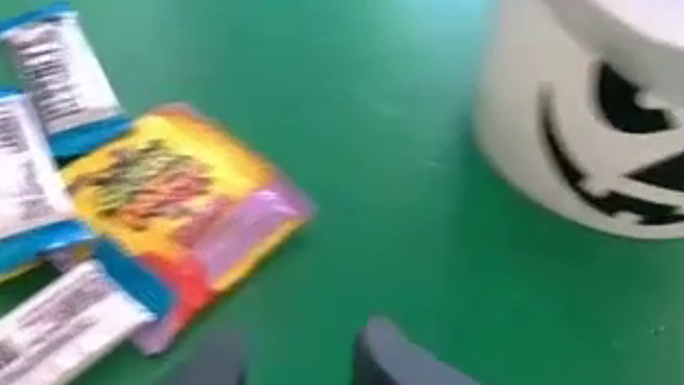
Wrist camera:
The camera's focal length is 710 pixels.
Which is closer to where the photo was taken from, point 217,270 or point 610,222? point 217,270
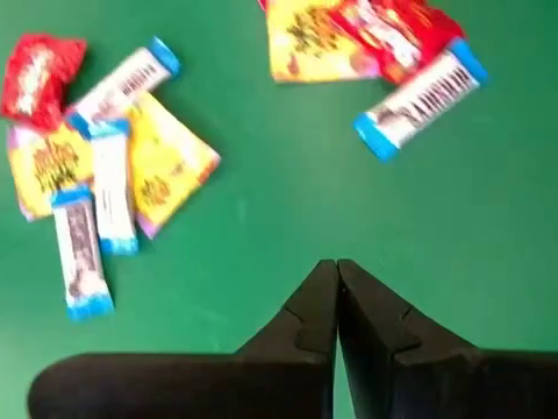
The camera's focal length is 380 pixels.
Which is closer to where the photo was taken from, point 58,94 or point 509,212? point 509,212
